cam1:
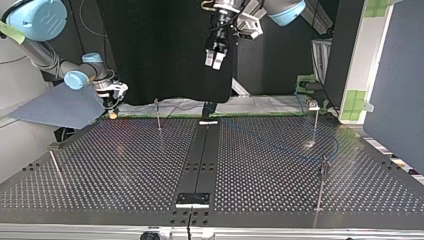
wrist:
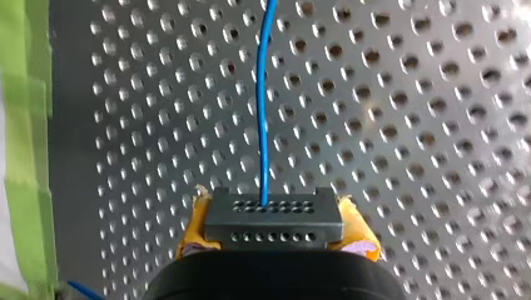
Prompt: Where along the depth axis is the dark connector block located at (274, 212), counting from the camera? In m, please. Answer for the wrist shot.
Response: Approx. 0.118 m

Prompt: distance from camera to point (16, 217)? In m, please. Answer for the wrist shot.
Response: Approx. 0.324 m

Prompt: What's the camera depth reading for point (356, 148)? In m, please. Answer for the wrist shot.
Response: Approx. 0.224 m

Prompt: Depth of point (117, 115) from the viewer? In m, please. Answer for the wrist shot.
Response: Approx. 0.259 m

